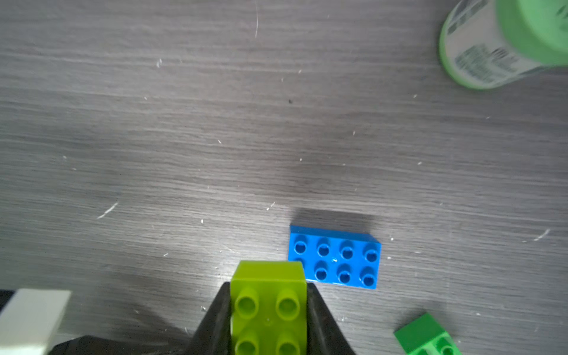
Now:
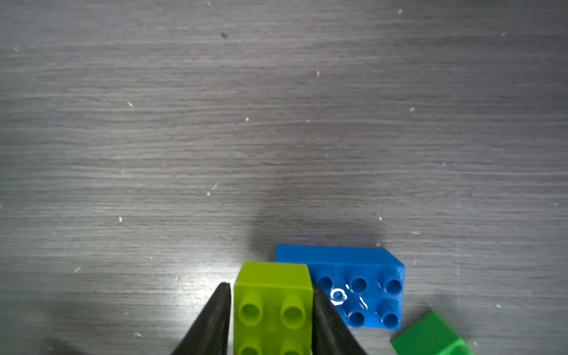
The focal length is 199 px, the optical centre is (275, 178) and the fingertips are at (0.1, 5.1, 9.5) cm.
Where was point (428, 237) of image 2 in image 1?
[427, 256]
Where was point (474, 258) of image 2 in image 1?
[460, 275]
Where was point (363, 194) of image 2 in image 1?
[380, 220]
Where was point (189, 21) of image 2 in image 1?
[267, 90]
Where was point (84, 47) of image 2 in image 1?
[193, 100]
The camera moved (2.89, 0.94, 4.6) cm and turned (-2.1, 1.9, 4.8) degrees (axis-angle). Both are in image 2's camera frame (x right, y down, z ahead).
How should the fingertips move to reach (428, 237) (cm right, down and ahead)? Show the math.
In image 1: (427, 256)
Lens distortion: small
Corrected for the turn = (427, 256) rotated by (2.1, -1.9, -4.8) degrees = (420, 234)
Disparity in x = 420 - 428 = -8 px, too small to triangulate
Depth by eye: about 11.2 cm
Right of the camera: about 8.7 cm
Down from the camera: about 3.1 cm
Offset = (right, down, depth) - fingertips = (8.7, 3.1, 11.2) - (0.1, 5.1, 9.5) = (8.6, -2.0, 1.7) cm
Would closing now pinch that exact spot? no
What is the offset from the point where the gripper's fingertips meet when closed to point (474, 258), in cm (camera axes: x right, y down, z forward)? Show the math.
In image 1: (460, 275)
Lens distortion: small
Corrected for the turn = (460, 275) rotated by (2.1, -1.9, -4.8) degrees = (452, 249)
Disparity in x = 452 - 474 = -22 px
Pixels from centre = 452 - 275 = 177 px
Depth = (focal length * move right - pixels from centre * move ahead) / disparity = (199 * 2.89 - 177 * 4.6) / (-22) = (575.11 - 814.2) / (-22) = -239.09 / (-22) = 10.9 cm
Right of the camera: about 11.0 cm
Down from the camera: about 4.1 cm
Offset = (right, down, depth) - fingertips = (11.0, 4.1, 10.9) - (0.1, 5.1, 9.5) = (10.9, -1.0, 1.4) cm
Would closing now pinch that exact spot? no
